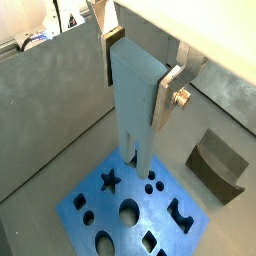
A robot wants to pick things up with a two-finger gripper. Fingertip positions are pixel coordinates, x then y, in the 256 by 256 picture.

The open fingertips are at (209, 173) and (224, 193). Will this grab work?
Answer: No

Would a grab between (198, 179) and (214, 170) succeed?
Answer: Yes

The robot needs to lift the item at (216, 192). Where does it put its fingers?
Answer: [[190, 170], [213, 166]]

